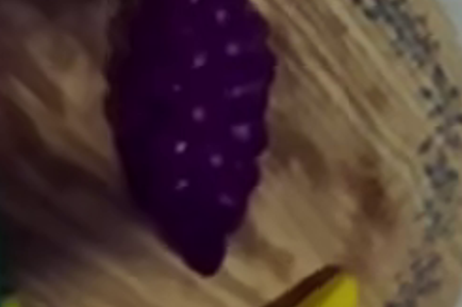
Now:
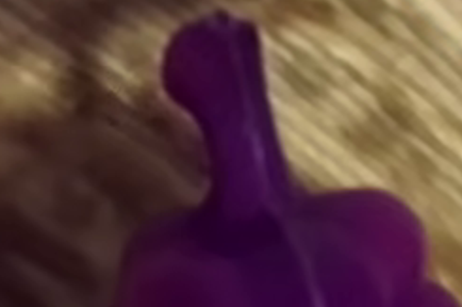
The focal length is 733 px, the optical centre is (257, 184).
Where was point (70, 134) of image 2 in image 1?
[70, 9]
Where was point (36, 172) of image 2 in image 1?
[44, 28]
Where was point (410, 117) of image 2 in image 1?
[287, 46]
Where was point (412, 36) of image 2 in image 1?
out of view
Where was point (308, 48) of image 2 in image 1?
out of view
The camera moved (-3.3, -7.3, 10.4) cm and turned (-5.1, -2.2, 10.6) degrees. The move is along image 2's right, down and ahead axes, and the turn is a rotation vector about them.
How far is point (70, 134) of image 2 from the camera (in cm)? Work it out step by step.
In image 1: (70, 9)
Lens distortion: too large to triangulate
Depth ≈ 19.0 cm
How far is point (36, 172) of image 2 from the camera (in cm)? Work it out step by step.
In image 1: (44, 28)
Lens distortion: too large to triangulate
Depth ≈ 19.0 cm
